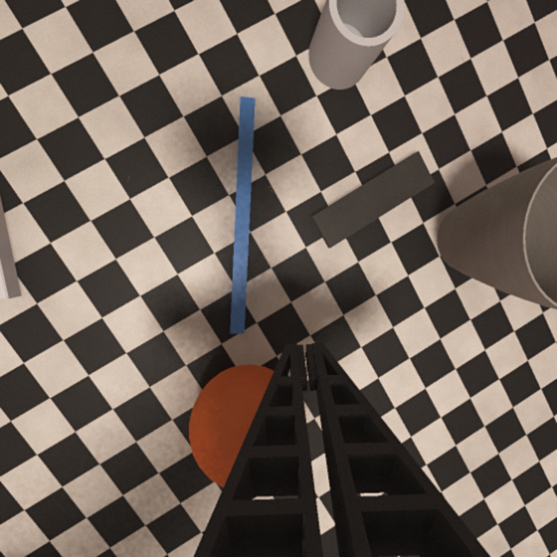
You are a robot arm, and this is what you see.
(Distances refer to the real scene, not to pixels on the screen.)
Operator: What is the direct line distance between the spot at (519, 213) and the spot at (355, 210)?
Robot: 9.1 cm
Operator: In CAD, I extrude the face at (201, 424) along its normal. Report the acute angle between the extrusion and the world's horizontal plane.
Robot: 34 degrees
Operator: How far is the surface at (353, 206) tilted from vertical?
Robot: 90 degrees
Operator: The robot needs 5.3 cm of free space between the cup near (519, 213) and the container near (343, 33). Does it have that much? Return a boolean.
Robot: true
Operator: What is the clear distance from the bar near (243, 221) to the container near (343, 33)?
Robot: 4.3 cm
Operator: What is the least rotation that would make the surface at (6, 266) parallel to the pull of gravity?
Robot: 1 degree
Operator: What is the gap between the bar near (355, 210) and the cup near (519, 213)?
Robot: 2.3 cm
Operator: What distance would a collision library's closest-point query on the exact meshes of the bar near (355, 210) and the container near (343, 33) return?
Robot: 5.9 cm
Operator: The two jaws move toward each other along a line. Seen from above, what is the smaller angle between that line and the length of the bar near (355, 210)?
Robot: 30 degrees
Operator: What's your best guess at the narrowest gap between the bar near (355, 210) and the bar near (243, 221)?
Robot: 4.1 cm
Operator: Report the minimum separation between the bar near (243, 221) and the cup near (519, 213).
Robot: 12.9 cm
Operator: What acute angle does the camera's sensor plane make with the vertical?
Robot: 81 degrees
